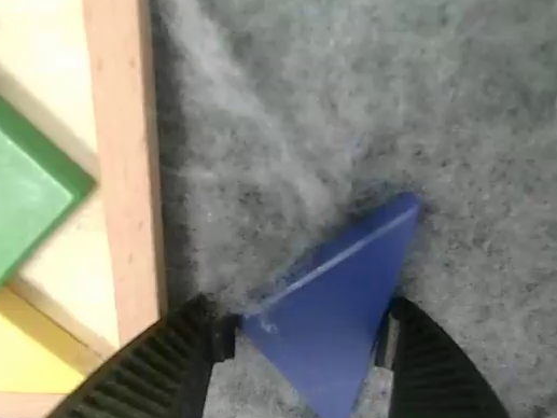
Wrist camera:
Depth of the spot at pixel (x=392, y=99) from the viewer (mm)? Its depth is about 101 millimetres.
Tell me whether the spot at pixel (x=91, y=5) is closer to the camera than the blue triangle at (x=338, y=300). yes
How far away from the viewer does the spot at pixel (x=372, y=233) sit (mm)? 103 millimetres from the camera.
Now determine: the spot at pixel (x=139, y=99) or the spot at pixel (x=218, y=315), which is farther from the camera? Probably the spot at pixel (x=218, y=315).
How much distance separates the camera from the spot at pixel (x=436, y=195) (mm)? I'd say 109 millimetres.
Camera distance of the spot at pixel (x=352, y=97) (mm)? Its depth is about 100 millimetres.
